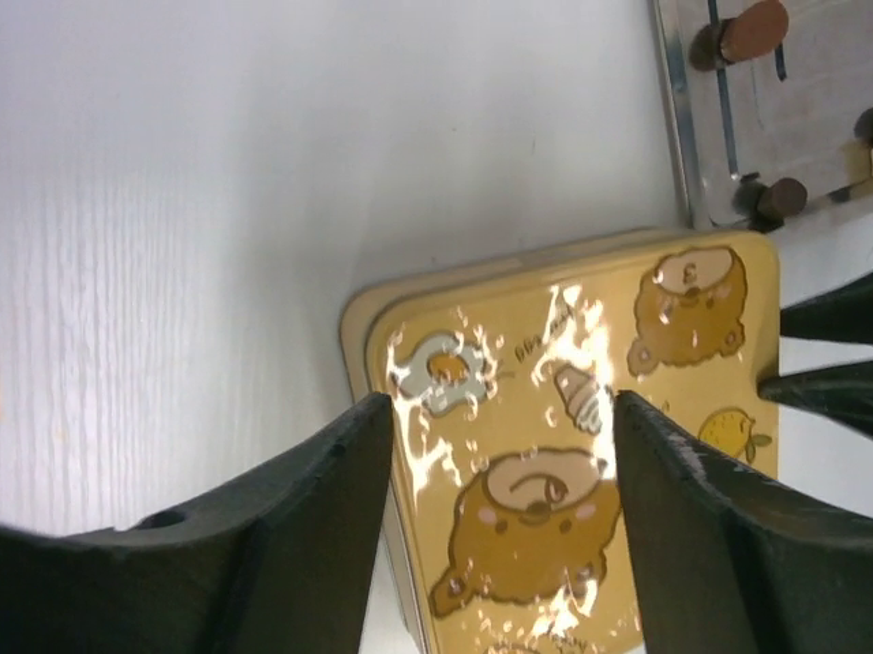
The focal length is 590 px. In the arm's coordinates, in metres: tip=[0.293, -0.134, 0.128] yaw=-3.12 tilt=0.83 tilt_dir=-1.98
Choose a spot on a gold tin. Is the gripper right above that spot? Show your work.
Gold tin: at (502, 344)
Where the gripper would land: (430, 360)
Offset right in the image ~ 0.027 m
Offset up in the image ~ 0.003 m
Image right, in the arm's axes = (cos(yaw), sin(yaw)) = (cos(-3.12), sin(-3.12)) = (-1.000, -0.022)
Image up, in the arm's axes = (-sin(yaw), cos(yaw)) = (0.022, -1.000)
Move = offset right * image right + offset up * image up = 0.027 * (-1.000, -0.022) + 0.003 * (0.022, -1.000) = (-0.027, -0.004) m
New position = tip + move = (0.293, -0.134) + (-0.027, -0.004) = (0.266, -0.138) m
Length of the move = sqrt((-0.027)**2 + (-0.004)**2) = 0.027 m
Lined up (within 0.02 m)? 0.027 >= 0.02, so no
